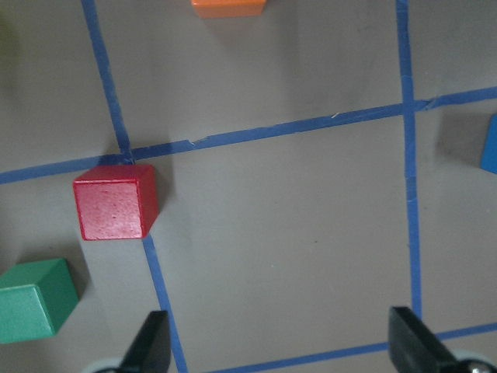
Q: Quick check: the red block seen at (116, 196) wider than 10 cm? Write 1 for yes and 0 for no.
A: 0
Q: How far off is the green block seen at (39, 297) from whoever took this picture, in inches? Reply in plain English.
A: The distance from the camera to the green block seen at (39, 297) is 11.4 in.
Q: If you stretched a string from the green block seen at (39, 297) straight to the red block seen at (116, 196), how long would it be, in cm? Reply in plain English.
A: Straight-line distance, the green block seen at (39, 297) to the red block seen at (116, 196): 10.9 cm.
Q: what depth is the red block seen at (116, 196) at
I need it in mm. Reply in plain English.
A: The depth of the red block seen at (116, 196) is 270 mm.
